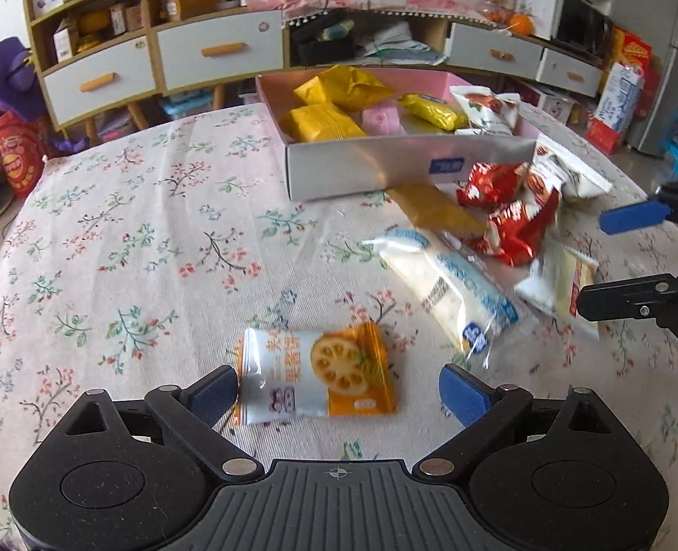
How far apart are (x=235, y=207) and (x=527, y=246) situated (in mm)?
206

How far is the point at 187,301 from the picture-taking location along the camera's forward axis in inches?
7.41

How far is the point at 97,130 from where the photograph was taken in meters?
0.842

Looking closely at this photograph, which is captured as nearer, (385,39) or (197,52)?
(197,52)

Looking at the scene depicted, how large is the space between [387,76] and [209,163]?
0.243m

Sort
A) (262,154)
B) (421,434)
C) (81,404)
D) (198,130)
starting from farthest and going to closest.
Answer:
1. (198,130)
2. (262,154)
3. (421,434)
4. (81,404)

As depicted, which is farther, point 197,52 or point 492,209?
point 197,52

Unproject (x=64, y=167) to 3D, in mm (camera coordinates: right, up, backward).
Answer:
(-346, 141, -304)

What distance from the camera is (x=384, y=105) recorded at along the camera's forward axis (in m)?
0.301

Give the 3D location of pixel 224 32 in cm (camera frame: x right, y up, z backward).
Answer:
(-32.5, 70.0, -73.9)

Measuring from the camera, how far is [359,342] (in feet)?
0.535

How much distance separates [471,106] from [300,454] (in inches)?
12.56

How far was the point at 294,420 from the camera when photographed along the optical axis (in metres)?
0.146

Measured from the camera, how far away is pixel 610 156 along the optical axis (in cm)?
118.0

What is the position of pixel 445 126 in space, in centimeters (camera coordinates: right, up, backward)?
(11.3, 16.0, -32.5)

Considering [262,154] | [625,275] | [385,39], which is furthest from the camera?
[385,39]

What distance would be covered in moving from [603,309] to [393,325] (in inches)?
4.47

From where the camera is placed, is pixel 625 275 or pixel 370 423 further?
pixel 625 275

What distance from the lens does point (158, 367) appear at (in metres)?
0.159

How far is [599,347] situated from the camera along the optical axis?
0.165 metres

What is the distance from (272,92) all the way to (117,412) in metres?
0.365

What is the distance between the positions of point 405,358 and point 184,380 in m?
0.116

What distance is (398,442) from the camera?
0.456 ft
